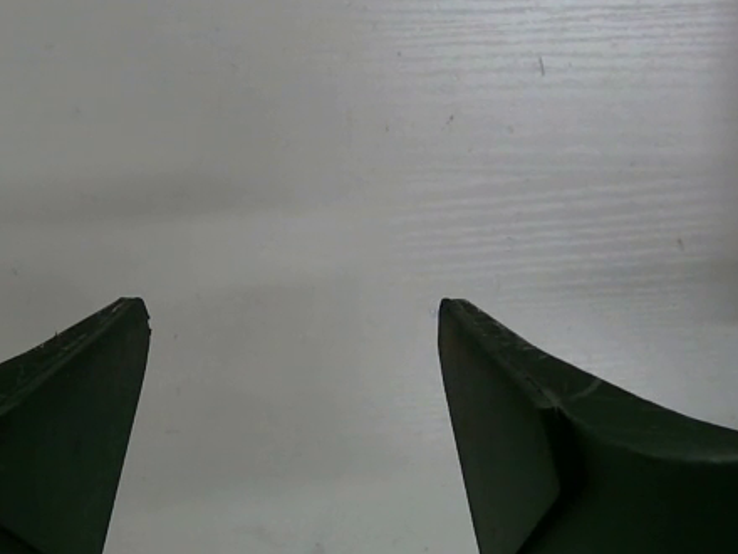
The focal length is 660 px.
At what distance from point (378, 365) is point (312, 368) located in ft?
0.08

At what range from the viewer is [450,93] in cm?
22.3

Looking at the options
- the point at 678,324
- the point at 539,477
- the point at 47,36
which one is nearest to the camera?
the point at 539,477

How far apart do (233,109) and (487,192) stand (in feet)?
0.30

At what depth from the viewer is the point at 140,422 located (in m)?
0.24

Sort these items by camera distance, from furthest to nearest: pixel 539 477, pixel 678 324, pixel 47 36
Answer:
pixel 678 324 > pixel 47 36 > pixel 539 477

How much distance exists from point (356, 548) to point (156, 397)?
0.10 meters

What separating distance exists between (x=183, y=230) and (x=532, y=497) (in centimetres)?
17.0

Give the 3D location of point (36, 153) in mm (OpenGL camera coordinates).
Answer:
(-117, 43, -219)

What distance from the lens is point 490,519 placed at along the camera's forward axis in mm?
110

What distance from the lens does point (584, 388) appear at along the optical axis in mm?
95

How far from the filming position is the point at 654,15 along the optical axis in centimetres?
22.1

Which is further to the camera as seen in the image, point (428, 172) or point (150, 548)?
point (150, 548)

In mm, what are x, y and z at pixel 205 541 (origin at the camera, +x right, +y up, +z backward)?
(-64, -103, -257)

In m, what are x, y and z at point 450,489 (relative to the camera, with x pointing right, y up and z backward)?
(0.030, -0.080, -0.257)

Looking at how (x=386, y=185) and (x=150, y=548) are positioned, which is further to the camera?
(x=150, y=548)

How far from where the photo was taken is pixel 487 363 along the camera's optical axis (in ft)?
0.35

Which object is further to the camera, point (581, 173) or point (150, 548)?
point (150, 548)

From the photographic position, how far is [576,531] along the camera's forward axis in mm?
75

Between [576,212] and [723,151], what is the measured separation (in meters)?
0.05

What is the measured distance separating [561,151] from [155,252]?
5.76 inches

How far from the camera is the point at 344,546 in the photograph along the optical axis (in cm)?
26.1

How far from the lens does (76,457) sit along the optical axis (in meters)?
0.10
